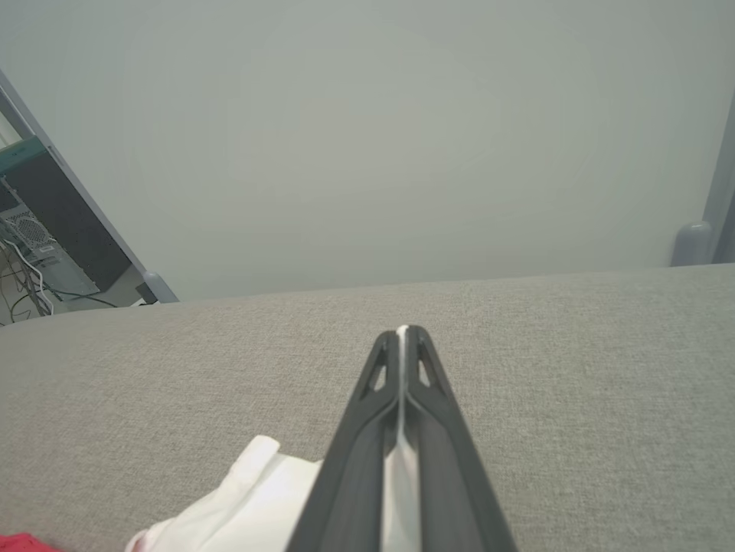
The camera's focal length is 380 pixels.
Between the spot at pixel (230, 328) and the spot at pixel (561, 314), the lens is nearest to the spot at pixel (561, 314).
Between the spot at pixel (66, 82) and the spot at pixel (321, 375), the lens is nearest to the spot at pixel (321, 375).
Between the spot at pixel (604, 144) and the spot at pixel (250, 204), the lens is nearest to the spot at pixel (604, 144).
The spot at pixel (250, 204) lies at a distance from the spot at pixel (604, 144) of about four hundred ninety-five millimetres.
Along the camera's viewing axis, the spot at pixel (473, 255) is five hundred seventy-six millimetres out.
